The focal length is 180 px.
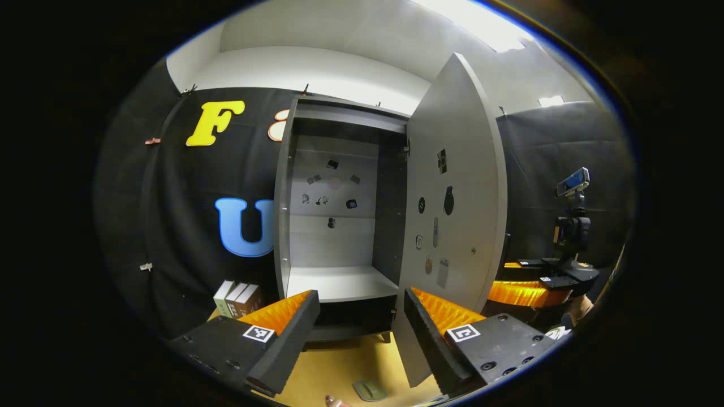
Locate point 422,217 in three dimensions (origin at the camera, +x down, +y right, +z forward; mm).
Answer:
(34, 159, 440)

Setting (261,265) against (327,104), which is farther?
(261,265)

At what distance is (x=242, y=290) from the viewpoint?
0.470m

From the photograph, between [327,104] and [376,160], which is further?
[376,160]

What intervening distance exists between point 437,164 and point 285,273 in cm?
54.1

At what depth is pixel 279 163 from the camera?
0.395 m

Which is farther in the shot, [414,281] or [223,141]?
[223,141]

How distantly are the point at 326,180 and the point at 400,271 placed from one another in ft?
1.641

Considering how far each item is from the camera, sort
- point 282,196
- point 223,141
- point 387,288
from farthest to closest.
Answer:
point 223,141
point 387,288
point 282,196

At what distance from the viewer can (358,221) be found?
781mm

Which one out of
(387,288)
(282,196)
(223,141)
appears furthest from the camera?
(223,141)

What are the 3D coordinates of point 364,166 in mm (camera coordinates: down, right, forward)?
(-202, 19, 794)

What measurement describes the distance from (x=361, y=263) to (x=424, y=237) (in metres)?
0.439

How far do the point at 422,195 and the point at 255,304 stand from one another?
679 mm

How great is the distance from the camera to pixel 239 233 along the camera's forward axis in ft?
2.285

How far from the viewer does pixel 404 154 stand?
1.842 ft

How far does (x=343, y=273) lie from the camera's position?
656mm

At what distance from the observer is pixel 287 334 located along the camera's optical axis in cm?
7.1

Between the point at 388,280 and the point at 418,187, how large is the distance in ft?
1.271

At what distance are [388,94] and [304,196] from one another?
114.5cm

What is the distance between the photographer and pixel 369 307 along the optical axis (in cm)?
65.8

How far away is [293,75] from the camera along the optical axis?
0.810m

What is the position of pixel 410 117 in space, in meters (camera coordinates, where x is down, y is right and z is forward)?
(-0.332, 0.167, 0.517)
